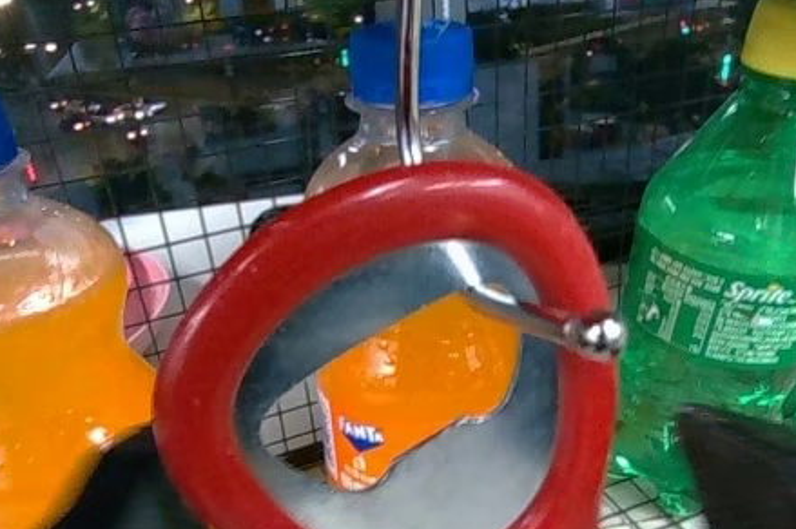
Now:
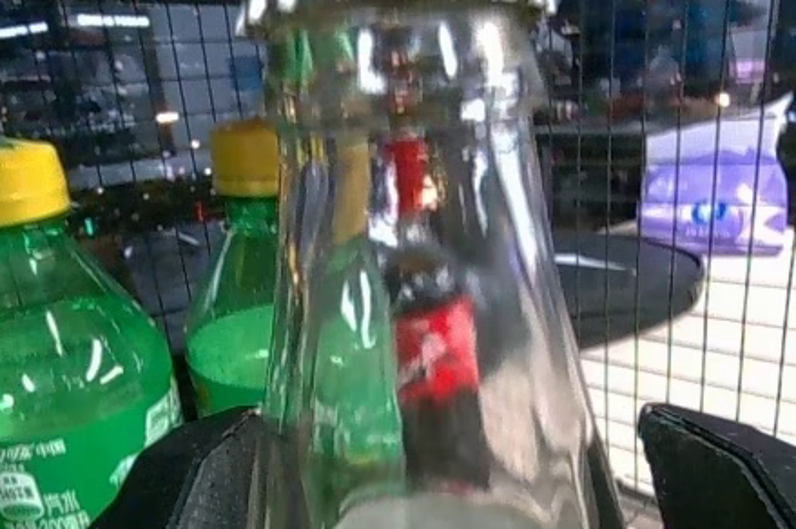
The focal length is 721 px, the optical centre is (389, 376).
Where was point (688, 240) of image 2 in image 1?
out of view
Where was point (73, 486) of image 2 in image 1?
out of view
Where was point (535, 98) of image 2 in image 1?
out of view
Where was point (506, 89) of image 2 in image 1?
out of view
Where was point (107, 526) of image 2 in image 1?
on the gripper
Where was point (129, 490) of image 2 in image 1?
on the gripper
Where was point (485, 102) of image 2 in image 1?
out of view
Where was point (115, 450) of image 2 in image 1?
out of view
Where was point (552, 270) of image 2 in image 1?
out of view
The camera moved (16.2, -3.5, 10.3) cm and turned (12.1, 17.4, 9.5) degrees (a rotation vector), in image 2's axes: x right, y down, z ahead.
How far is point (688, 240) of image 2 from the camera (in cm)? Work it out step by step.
Same point in image 1: out of view, so can't triangulate
Estimated depth ≈ 64.9 cm
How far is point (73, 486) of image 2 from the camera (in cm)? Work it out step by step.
Same point in image 1: out of view, so can't triangulate
Estimated depth ≈ 17.5 cm
